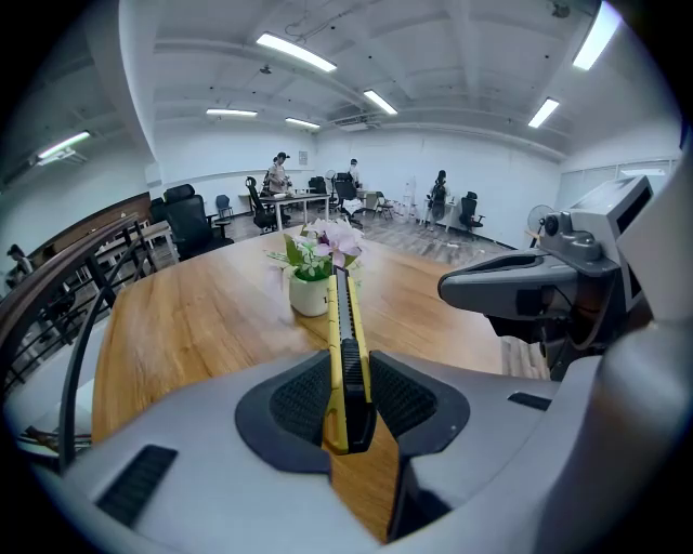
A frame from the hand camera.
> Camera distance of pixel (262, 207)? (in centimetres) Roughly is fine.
239 centimetres
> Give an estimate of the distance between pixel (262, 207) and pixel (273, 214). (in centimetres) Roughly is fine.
22 centimetres
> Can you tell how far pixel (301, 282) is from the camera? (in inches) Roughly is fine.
12 inches
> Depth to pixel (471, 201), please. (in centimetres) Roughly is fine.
348 centimetres
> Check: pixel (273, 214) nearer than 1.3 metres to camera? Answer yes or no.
No
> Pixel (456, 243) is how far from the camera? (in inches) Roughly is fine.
127 inches
